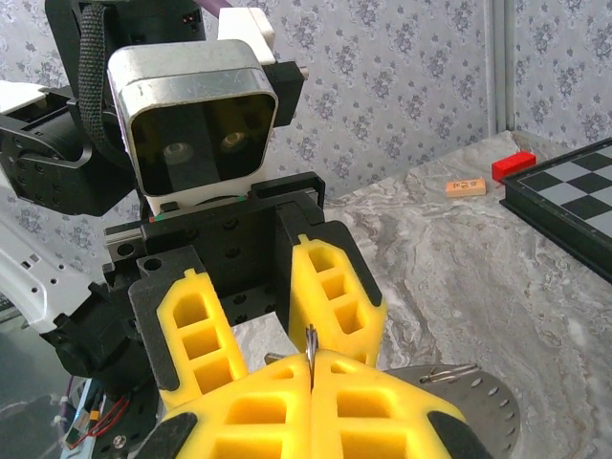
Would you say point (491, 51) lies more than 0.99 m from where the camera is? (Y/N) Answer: N
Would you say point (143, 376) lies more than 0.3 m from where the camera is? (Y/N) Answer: Y
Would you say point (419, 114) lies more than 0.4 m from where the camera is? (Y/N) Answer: Y
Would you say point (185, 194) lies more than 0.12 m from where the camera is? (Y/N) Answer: Y
